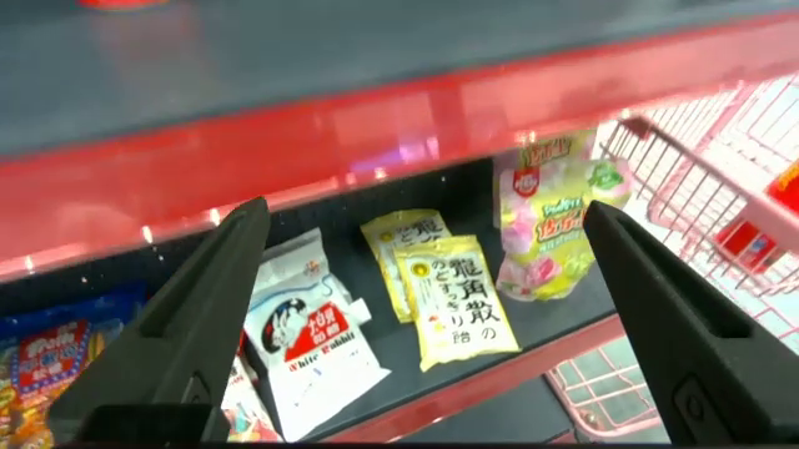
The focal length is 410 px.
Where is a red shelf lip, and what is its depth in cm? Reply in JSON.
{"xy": [98, 197], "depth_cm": 15.6}
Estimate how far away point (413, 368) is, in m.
0.528
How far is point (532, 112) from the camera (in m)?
0.207
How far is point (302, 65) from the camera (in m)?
0.187
